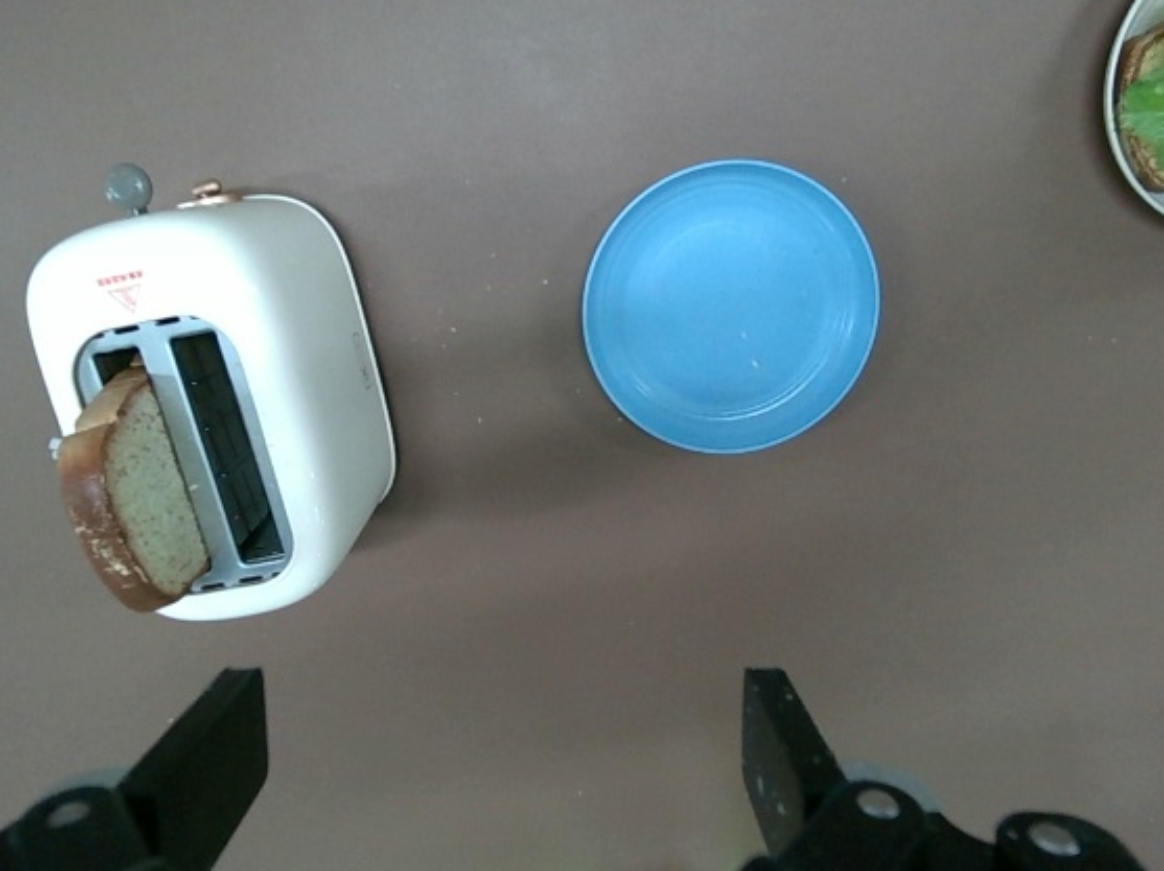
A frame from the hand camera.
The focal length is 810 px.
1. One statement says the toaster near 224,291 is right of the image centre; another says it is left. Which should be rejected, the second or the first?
The first
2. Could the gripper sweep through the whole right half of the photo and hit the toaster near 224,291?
No
